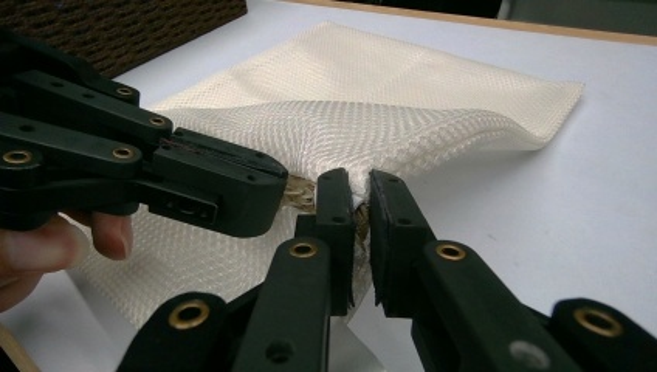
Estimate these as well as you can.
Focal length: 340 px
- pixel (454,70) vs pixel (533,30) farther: pixel (533,30)
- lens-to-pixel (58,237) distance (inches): 4
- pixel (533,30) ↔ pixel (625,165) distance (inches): 10
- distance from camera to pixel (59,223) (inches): 4
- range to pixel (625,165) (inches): 9
